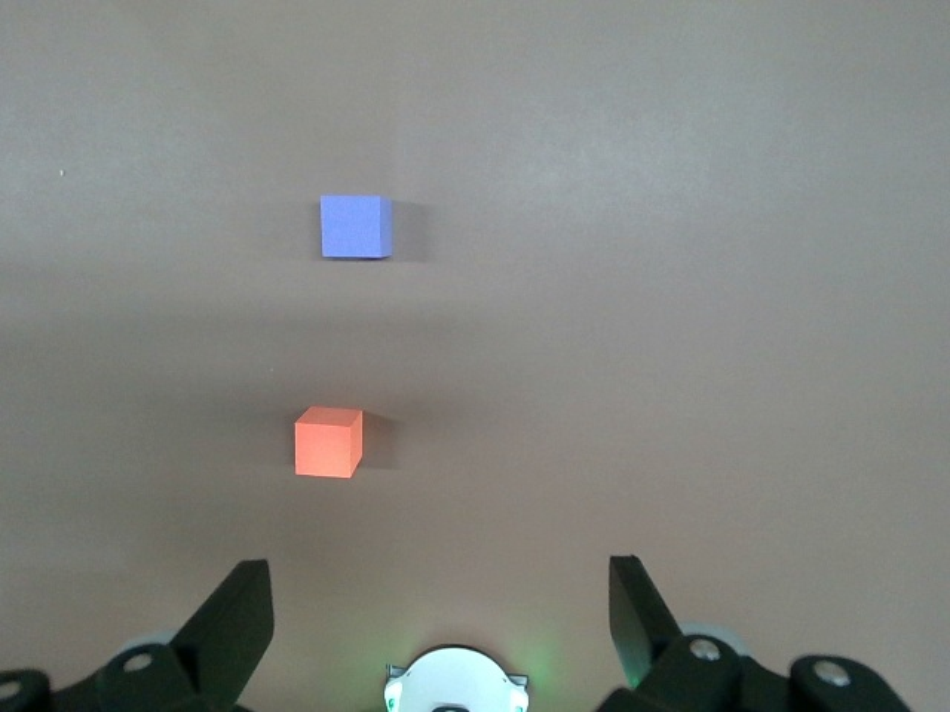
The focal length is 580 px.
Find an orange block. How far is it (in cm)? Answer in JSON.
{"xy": [328, 433], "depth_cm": 62.1}
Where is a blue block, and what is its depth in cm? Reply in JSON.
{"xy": [354, 221], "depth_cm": 56.8}
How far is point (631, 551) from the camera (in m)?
0.696
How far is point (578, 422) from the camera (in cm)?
66.2
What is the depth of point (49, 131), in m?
0.616
